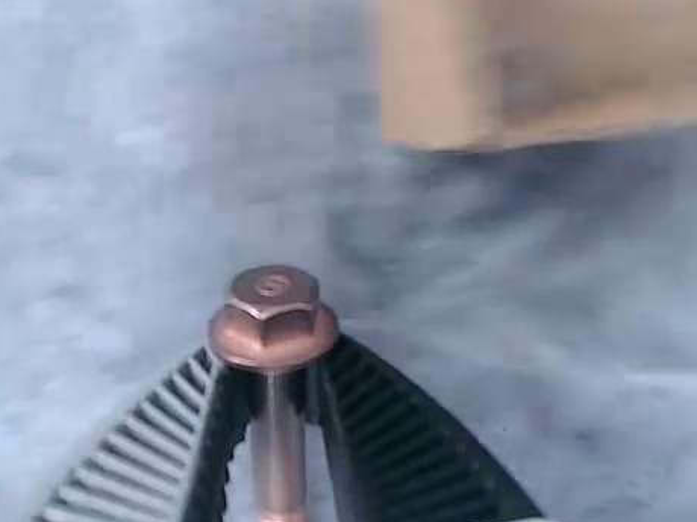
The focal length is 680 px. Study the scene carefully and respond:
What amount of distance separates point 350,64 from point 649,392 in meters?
0.084

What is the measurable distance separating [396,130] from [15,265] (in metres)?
0.071

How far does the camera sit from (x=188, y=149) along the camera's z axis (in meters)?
0.118

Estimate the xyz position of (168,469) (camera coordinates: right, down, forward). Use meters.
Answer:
(-0.024, 0.028, 0.090)

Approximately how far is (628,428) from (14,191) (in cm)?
12.2

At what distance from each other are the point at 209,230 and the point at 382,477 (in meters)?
0.054

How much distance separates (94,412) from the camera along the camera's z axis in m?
0.129

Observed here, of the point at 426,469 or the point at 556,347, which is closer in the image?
the point at 426,469

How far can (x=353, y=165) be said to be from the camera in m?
0.120

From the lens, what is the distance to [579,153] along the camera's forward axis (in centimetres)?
12.2

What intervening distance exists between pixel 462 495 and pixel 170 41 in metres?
0.084

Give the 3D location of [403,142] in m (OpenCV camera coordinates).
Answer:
(0.009, -0.020, 0.117)

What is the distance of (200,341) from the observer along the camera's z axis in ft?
0.412

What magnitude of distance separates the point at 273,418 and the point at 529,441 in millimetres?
52

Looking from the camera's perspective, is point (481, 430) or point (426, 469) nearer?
point (426, 469)

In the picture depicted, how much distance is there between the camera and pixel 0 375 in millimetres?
125

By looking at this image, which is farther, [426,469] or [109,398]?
[109,398]

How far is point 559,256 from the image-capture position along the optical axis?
12.6 centimetres

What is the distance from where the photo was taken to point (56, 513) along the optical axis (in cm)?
8.2

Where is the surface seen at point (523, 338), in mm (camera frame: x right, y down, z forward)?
(33, 14, 129)

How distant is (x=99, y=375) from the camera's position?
127 mm
